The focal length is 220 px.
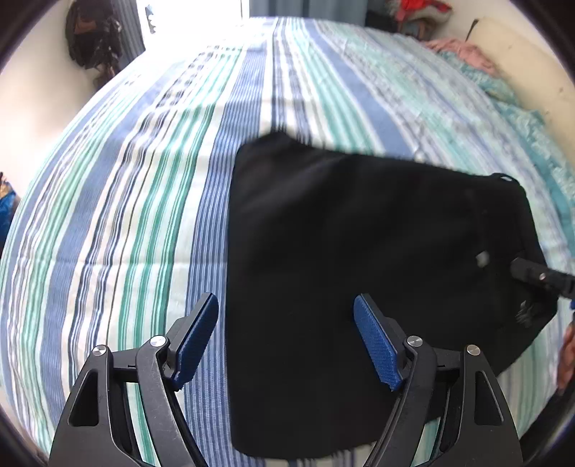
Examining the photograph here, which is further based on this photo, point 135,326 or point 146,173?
point 146,173

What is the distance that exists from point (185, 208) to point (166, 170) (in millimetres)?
64

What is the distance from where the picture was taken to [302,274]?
156mm

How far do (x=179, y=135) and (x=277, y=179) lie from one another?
14.7 centimetres

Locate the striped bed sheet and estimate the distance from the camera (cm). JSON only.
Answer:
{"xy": [125, 216], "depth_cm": 17.8}

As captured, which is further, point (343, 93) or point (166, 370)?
point (343, 93)

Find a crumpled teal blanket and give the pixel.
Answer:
[510, 93]

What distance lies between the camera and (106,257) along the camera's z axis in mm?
158

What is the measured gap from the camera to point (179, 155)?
0.701ft

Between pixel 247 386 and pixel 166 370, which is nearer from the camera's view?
pixel 166 370

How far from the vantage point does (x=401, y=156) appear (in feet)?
0.770

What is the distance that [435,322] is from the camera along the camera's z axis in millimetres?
140

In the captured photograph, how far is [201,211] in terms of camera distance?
0.590 ft

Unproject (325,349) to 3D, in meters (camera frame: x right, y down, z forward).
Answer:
(0.026, 0.072, 0.130)

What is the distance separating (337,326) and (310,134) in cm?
20.5

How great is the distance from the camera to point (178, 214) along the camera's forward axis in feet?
0.584

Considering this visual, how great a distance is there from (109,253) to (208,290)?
4.43 inches

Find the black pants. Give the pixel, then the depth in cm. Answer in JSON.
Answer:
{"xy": [359, 251], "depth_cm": 16.8}

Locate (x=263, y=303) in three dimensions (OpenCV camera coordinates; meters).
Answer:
(-0.014, 0.044, 0.144)

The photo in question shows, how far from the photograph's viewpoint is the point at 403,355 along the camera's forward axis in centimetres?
6.6
